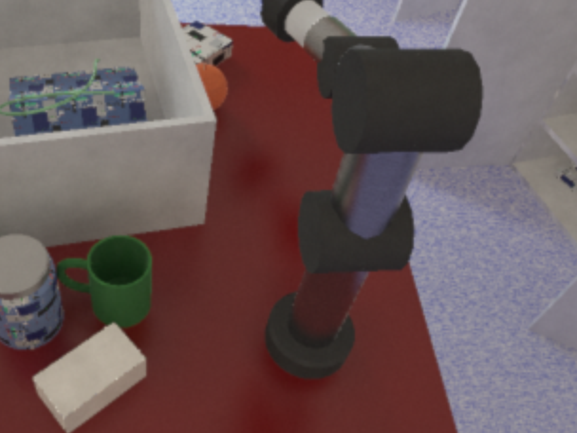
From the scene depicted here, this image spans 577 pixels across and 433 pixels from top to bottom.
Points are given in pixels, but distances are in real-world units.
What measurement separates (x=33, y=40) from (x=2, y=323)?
0.52m

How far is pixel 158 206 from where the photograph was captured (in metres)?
0.71

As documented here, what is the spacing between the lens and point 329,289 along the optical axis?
0.56 metres

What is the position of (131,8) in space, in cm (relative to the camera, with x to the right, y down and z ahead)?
(-24.1, -32.0, 93.4)

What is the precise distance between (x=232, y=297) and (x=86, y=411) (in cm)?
20.9

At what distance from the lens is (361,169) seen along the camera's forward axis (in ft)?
1.50

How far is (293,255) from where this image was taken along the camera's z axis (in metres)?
0.76

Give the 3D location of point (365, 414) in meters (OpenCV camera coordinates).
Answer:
(0.076, 0.202, 0.645)

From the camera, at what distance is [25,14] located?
877 mm

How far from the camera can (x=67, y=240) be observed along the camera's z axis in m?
0.70

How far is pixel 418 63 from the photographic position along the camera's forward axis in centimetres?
41.2

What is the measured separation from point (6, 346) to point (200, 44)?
1.787 ft

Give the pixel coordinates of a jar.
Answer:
(19, 291)

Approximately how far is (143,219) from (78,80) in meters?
0.22

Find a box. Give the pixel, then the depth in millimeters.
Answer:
(82,107), 749 millimeters

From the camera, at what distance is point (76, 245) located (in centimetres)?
70.7
